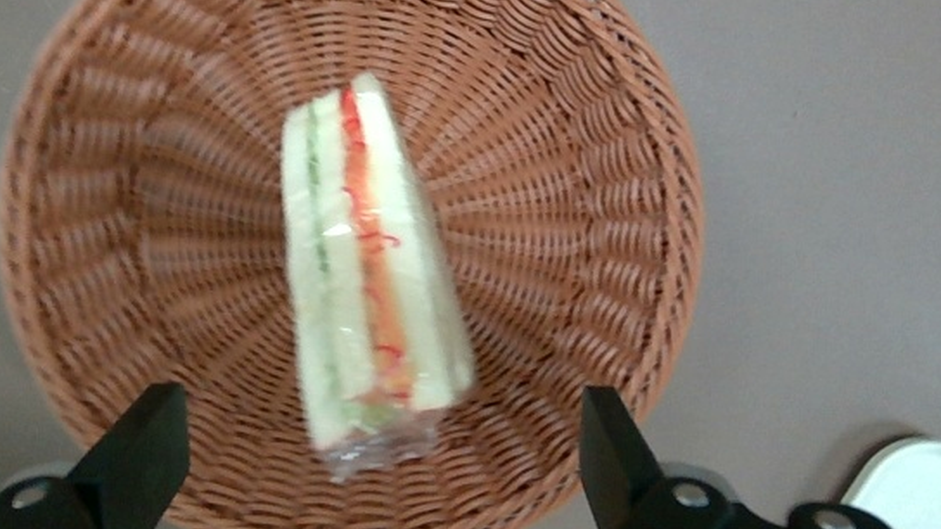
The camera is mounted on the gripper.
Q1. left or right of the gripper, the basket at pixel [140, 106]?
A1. left

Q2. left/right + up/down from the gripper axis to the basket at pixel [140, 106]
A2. left: 4.8 inches; up: 2.5 inches

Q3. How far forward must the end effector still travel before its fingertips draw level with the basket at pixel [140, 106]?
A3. 6.1 inches

